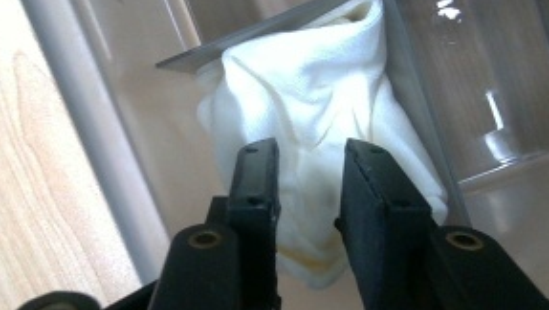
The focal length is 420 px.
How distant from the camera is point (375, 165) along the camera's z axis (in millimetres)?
86

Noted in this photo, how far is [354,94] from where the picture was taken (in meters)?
0.098

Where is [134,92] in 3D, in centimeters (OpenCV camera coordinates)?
(-5.2, -2.3, 15.4)

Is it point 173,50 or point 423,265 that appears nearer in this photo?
point 423,265

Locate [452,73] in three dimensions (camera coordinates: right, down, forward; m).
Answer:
(0.062, -0.029, 0.146)

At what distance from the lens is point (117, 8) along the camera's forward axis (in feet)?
0.493

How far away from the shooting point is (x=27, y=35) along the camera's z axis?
15.4 centimetres

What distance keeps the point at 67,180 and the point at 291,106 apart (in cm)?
10.8

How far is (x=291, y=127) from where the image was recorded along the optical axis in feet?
0.326

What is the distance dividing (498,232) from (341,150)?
0.089 meters

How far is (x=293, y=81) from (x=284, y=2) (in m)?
0.064

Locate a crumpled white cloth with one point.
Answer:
[314, 108]

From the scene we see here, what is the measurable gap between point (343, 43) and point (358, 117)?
0.019 metres

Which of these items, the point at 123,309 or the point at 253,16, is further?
the point at 253,16

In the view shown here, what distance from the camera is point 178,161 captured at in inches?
6.19

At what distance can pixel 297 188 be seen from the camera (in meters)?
0.101

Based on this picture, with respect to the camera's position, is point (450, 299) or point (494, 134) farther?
point (494, 134)

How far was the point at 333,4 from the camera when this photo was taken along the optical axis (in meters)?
0.088
